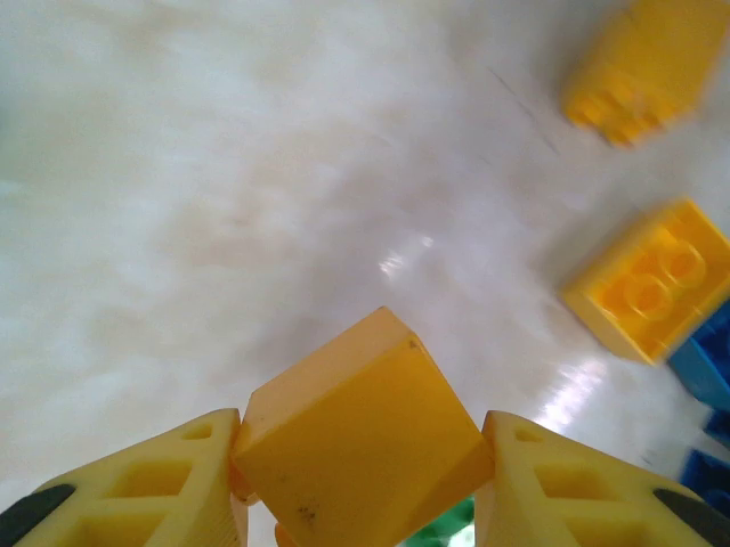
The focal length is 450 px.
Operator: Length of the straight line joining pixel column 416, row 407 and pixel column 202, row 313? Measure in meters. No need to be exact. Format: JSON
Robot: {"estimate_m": 0.11}
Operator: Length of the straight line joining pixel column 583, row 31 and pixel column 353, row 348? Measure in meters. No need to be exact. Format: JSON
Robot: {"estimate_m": 0.16}
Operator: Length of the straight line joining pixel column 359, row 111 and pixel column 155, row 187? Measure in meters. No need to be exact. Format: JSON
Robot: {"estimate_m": 0.08}
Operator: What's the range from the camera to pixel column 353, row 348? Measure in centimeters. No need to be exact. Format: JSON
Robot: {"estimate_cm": 9}
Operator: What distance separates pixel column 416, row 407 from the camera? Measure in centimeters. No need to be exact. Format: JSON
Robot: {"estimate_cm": 8}
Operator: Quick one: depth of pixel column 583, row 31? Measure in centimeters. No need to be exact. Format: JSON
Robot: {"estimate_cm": 17}
